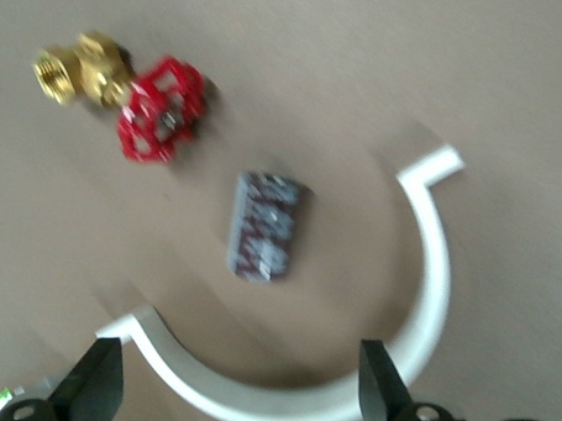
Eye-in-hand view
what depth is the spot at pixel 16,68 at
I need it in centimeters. Roughly 25.5 centimeters.
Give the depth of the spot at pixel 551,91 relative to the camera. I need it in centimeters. 20.7 centimeters or so.
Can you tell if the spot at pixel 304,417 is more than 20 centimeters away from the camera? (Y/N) Y.
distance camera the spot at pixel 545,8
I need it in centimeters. 20.1 centimeters or so.
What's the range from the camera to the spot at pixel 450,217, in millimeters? About 225 millimeters.
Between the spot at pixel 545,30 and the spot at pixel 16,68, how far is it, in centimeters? It comes to 26.4 centimeters.
